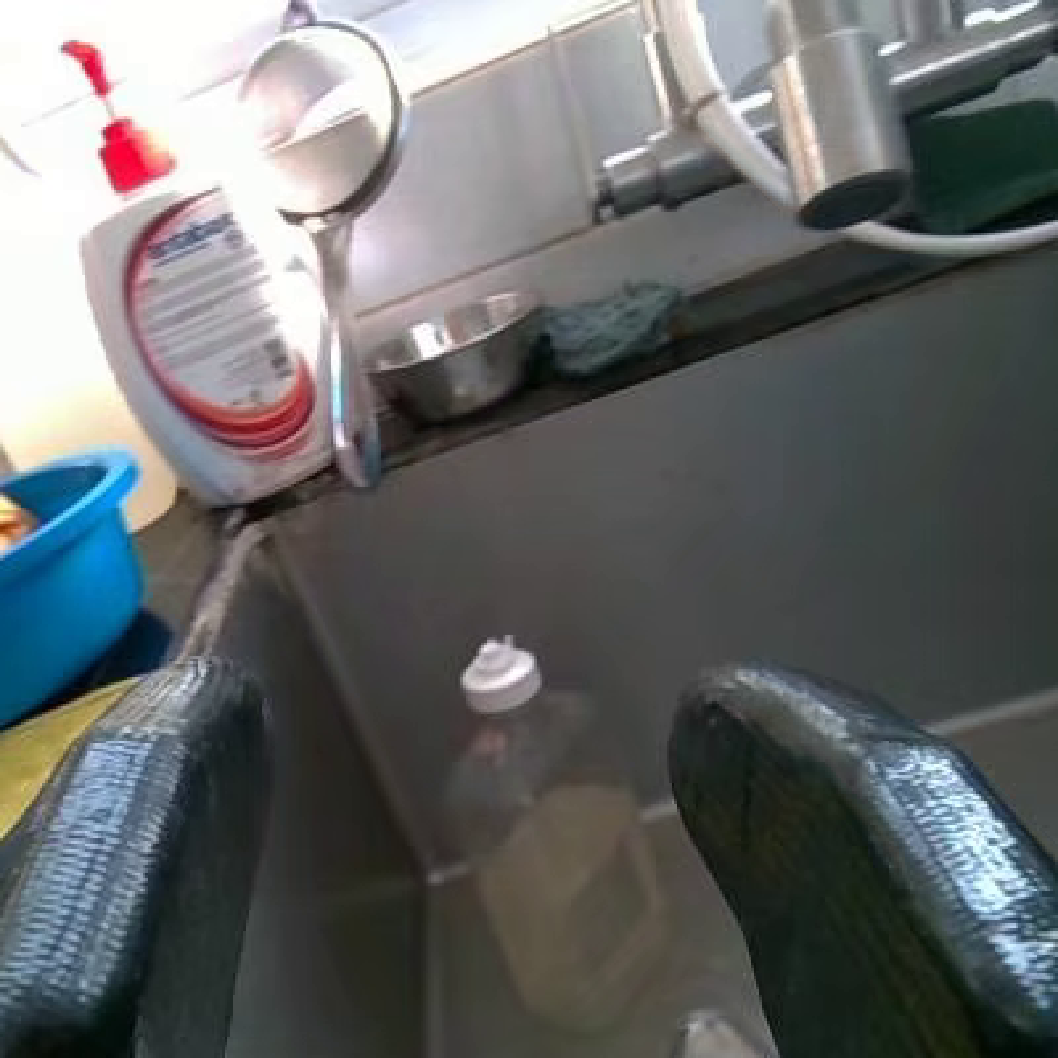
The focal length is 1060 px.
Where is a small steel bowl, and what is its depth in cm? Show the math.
Position in the image: (464, 358)
Opposite edges: (382, 392), (540, 331)
Size in pixels = √((540 - 382)² + (392 - 331)²) = 169 px
Real size ≈ 7.3 cm
Depth = focal length × real size / size in pixels = 1060 × 7.3 / 169 = 45.8 cm
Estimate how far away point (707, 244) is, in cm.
47.6
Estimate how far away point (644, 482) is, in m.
0.46
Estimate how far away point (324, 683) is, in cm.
47.9
